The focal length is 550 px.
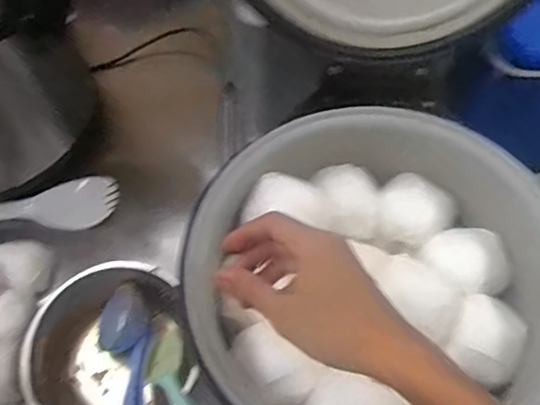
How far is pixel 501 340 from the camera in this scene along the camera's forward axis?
0.538m

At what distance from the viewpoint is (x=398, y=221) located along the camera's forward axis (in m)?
0.614

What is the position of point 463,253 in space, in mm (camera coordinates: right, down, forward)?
(209, 55, 590)

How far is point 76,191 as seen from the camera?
35.61 inches

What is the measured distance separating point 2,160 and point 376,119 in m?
0.571

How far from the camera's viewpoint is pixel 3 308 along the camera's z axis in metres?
0.790

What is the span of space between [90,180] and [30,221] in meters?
0.115

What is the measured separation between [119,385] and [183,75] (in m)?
0.571

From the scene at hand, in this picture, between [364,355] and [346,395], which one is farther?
[346,395]

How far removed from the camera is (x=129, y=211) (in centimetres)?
89.9

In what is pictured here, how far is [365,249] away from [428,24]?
0.795ft

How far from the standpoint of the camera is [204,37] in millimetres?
1041

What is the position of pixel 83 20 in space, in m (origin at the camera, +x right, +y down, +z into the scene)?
(-0.420, -0.409, 1.234)

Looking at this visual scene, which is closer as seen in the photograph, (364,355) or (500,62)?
(364,355)

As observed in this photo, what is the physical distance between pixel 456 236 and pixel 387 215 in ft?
0.253

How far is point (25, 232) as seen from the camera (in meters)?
0.878

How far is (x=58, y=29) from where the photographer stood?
71.3 cm

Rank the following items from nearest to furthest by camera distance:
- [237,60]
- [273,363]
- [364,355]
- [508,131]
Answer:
[364,355] → [273,363] → [508,131] → [237,60]

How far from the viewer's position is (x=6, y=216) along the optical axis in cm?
89.4

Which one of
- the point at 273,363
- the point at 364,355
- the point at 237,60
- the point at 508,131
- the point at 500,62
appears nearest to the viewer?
the point at 364,355

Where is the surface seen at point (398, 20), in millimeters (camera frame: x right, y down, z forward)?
(133, -189, 568)

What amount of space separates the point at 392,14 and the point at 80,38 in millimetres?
897
